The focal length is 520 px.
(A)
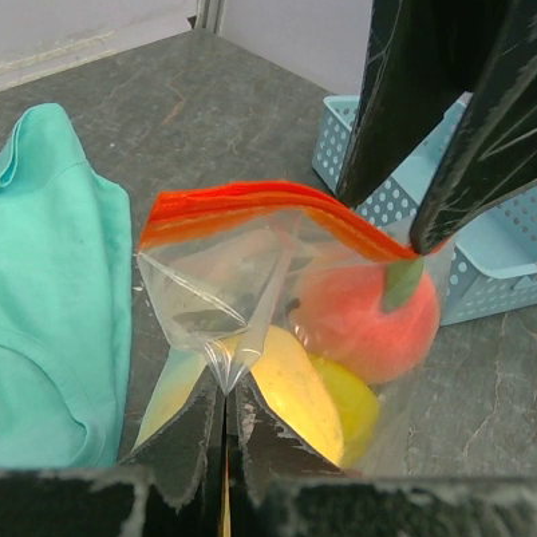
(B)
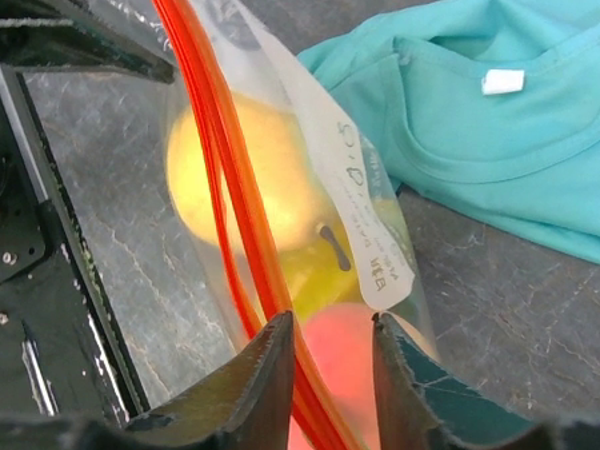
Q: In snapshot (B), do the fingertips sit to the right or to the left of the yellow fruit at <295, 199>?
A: right
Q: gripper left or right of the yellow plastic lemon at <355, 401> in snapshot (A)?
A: left
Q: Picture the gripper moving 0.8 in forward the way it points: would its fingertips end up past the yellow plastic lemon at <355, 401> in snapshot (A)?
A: no
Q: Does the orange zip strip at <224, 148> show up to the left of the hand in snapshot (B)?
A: yes
